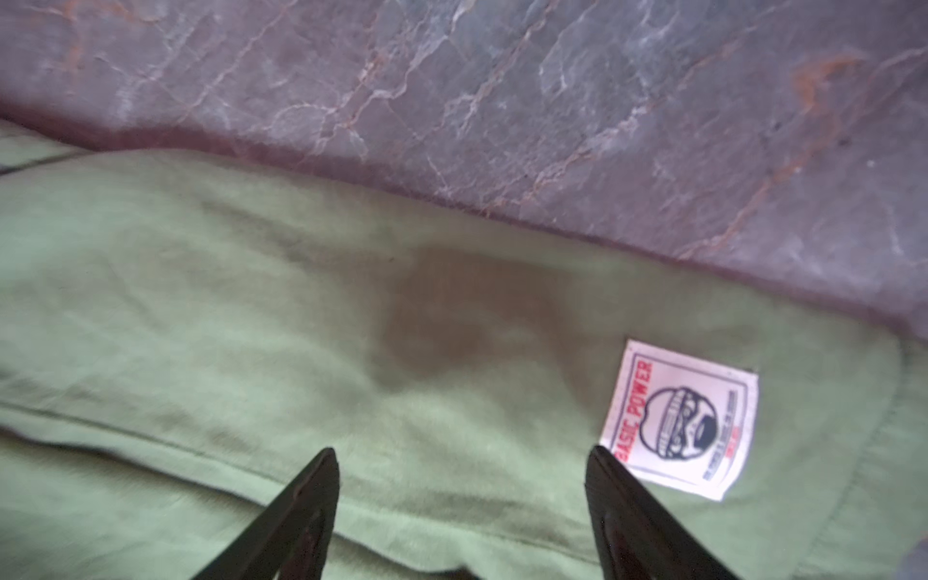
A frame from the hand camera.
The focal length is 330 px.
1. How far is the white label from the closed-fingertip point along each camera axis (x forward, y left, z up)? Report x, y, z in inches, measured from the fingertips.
[0.8, -3.1, 0.1]
